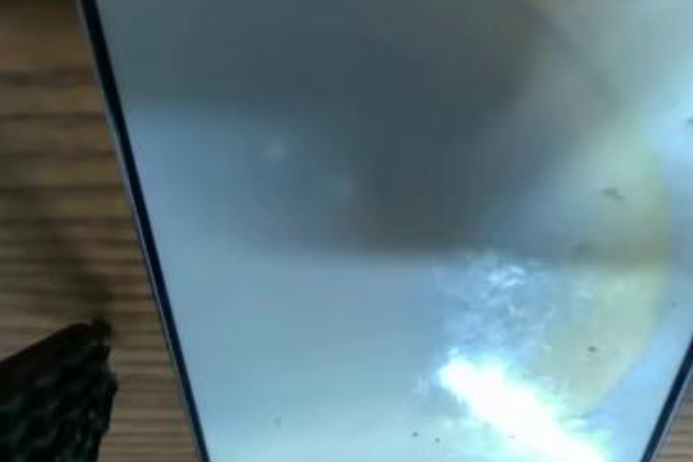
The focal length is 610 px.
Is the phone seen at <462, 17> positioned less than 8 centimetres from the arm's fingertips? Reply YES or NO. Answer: YES
